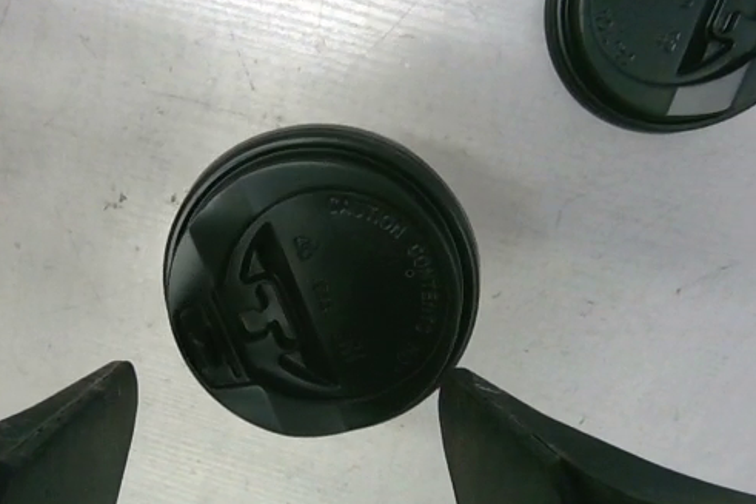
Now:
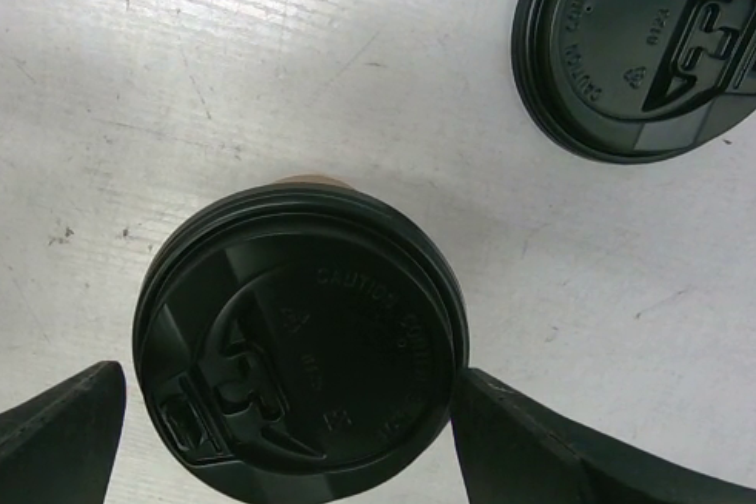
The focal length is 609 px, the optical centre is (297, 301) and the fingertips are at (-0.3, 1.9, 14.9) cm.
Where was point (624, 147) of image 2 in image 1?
[657, 112]
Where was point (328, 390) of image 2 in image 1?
[342, 321]
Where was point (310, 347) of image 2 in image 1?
[324, 277]
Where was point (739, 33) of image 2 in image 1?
out of view
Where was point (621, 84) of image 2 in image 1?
[654, 48]
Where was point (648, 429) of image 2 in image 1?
[691, 412]
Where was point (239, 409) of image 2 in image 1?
[258, 337]
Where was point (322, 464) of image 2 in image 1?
[336, 394]
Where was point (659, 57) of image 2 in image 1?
[694, 21]
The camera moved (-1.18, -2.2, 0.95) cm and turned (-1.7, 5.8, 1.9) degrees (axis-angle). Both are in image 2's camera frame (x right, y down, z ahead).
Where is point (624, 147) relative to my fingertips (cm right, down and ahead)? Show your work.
In image 1: (657, 112)
Lens distortion: small
Without the rotation = (657, 112) rotated by (1.7, -5.8, -1.9) degrees = (575, 92)
Disparity in y = 92 - 147 = -55 px
Pixels from centre = 92 - 301 = -209 px
Depth = (focal length · move down - pixels from centre · move ahead) / disparity = (609 · (-2.2) - (-209) · 0.95) / (-55) = (-1339.8 - (-198.55)) / (-55) = -1141.25 / (-55) = 20.8 cm
Right of the camera ≈ 11.4 cm
Down from the camera ≈ -5.3 cm
Offset = (right, down, depth) - fingertips = (11.4, -5.3, 20.8) - (-0.3, 1.9, 14.9) = (11.7, -7.2, 5.9) cm
Would the fingertips close on that exact spot? no
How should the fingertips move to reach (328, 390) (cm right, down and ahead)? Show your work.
In image 1: (342, 321)
Lens distortion: small
Without the rotation = (342, 321) rotated by (1.7, -5.8, -1.9) degrees = (281, 302)
Disparity in y = 302 - 390 = -88 px
Pixels from centre = 302 - 301 = 1 px
Depth = (focal length · move down - pixels from centre · move ahead) / disparity = (609 · (-2.2) - 1 · 0.95) / (-88) = (-1339.8 - 0.95) / (-88) = -1340.75 / (-88) = 15.2 cm
Right of the camera = (x - centre x) · depth / focal length = (328 - 297) · 15.2 / 609 = 0.8 cm
Down from the camera = (y - centre y) · depth / focal length = (390 - 301) · 15.2 / 609 = 2.2 cm
Offset = (right, down, depth) - fingertips = (0.8, 2.2, 15.2) - (-0.3, 1.9, 14.9) = (1.1, 0.3, 0.3) cm
Would the fingertips close on that exact spot? yes
